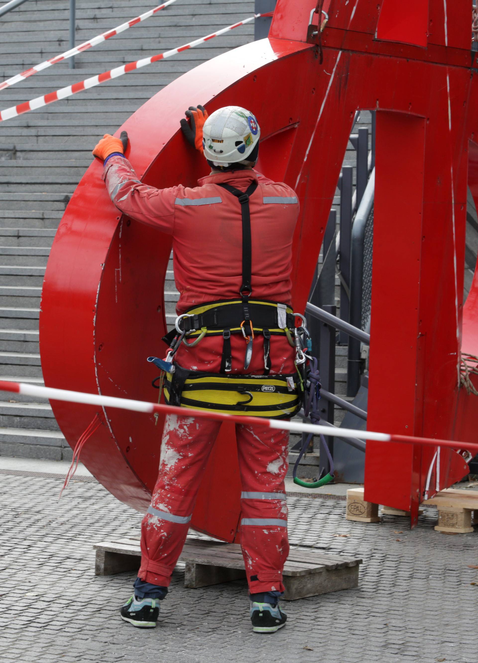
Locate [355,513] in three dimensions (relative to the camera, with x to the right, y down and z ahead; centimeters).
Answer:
(75, 118, 1161)

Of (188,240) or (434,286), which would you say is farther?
(434,286)

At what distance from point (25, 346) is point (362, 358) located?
353cm

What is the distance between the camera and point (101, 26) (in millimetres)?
24905

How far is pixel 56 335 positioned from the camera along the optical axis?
7.83 metres

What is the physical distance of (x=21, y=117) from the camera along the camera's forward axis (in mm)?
22298

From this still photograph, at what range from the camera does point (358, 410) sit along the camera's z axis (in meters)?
12.9

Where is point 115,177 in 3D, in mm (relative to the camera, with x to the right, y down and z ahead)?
(-526, -660, 7645)

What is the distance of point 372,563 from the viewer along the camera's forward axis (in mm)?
9889

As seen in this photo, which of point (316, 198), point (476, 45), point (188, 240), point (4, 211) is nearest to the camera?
point (188, 240)

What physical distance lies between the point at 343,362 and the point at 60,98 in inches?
128

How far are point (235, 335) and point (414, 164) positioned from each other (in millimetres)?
3731

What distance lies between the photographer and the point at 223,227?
7558 mm

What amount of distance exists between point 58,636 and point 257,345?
149 centimetres

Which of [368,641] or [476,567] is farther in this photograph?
[476,567]

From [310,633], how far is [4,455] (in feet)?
23.5

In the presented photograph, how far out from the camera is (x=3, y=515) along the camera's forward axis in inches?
441

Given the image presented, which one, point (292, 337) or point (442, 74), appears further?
point (442, 74)

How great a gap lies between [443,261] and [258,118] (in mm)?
2953

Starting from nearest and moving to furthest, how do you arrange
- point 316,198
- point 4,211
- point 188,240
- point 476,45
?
point 188,240 < point 316,198 < point 476,45 < point 4,211

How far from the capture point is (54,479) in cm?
1312

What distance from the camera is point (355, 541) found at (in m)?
10.7

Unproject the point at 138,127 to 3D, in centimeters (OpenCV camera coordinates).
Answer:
(-47, -95, 831)
